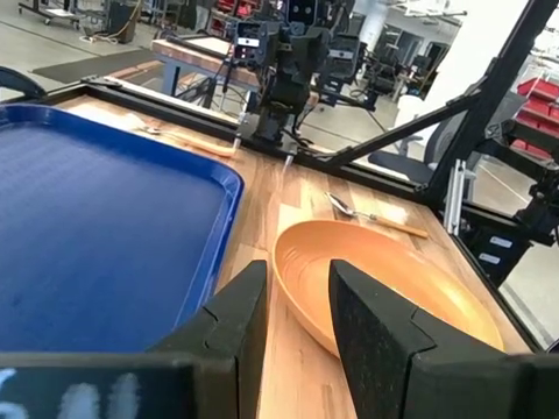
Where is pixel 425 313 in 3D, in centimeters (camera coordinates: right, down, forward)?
(2.8, 2.0, 7.4)

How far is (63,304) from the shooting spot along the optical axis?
28.6 cm

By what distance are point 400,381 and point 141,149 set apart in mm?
569

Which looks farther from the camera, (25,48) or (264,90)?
(25,48)

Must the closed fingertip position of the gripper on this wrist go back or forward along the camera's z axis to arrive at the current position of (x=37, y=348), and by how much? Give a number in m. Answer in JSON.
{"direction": "forward", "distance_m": 0.137}

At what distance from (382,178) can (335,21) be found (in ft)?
1.09

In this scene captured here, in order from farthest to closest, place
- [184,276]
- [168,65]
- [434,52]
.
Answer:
1. [434,52]
2. [168,65]
3. [184,276]

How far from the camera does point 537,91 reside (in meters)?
4.13

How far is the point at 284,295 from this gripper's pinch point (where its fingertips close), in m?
0.24

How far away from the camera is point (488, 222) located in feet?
2.63

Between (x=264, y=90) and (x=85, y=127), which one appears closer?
(x=85, y=127)

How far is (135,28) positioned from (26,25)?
1.49 meters

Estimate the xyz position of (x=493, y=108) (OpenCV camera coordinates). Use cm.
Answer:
(39.3, -18.5, 70.4)

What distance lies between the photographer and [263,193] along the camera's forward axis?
59.2 cm

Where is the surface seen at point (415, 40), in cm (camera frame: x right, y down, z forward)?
(160.7, -201.1, 452.2)

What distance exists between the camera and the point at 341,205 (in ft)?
2.06

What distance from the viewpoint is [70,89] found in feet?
2.21

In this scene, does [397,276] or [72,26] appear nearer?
[397,276]

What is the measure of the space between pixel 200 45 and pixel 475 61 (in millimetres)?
2960

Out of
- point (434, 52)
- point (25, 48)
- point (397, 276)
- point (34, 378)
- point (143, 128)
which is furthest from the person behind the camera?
point (434, 52)

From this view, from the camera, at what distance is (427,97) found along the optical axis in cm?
422.3

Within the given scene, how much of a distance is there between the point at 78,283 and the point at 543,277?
366.6cm

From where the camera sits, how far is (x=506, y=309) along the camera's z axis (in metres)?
0.51

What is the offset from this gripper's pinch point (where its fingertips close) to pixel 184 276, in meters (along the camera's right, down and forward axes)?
(-0.099, 0.045, 0.253)

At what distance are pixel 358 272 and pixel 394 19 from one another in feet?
16.93

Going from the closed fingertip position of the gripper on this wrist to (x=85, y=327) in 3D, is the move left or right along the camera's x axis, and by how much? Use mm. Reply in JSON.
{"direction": "left", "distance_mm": 152}

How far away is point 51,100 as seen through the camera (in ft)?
2.04
